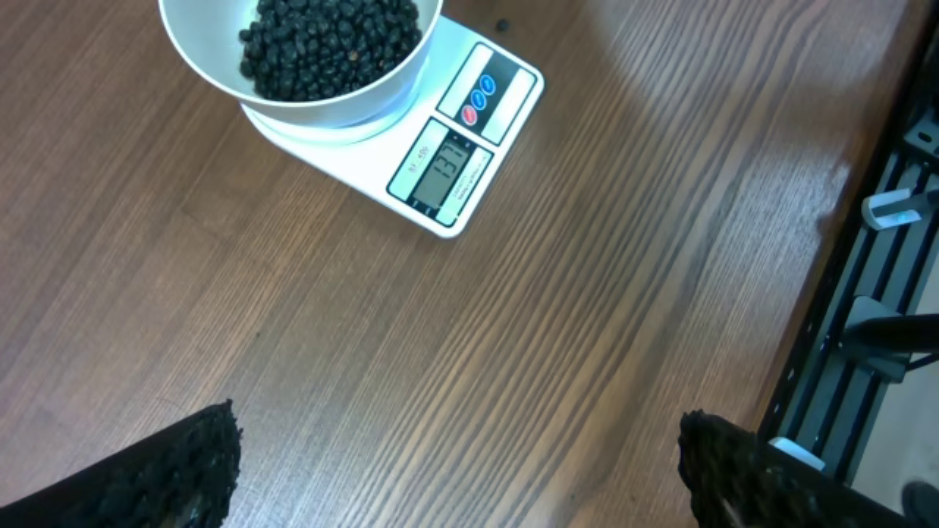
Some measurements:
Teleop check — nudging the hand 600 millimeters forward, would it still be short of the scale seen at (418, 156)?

No

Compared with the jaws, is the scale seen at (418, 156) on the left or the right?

Left

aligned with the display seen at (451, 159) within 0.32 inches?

No

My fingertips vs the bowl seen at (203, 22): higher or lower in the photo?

Lower

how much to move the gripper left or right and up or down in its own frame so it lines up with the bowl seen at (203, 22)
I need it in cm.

Left: 16.9 centimeters / up: 7.9 centimeters

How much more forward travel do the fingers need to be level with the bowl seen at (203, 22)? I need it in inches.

10.4 inches

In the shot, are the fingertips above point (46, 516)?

Yes

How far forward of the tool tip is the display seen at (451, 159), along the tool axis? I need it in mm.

276 millimeters

